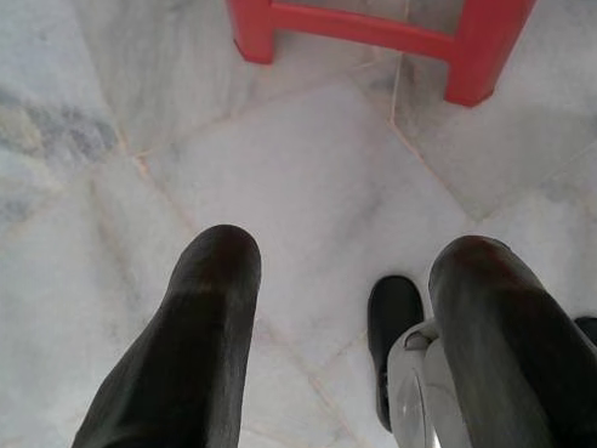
Input: Tell me the distance between the camera and pixel column 310, row 249.
Output: approximately 64.6 cm
Input: Tell me the distance between the camera and pixel column 237, row 47.
Output: approximately 67.3 cm
Input: Tell me the distance between the camera and pixel column 13, row 373.
Output: approximately 68.4 cm
Input: Tell me the distance between the camera and pixel column 254, row 251.
Output: approximately 10.5 cm
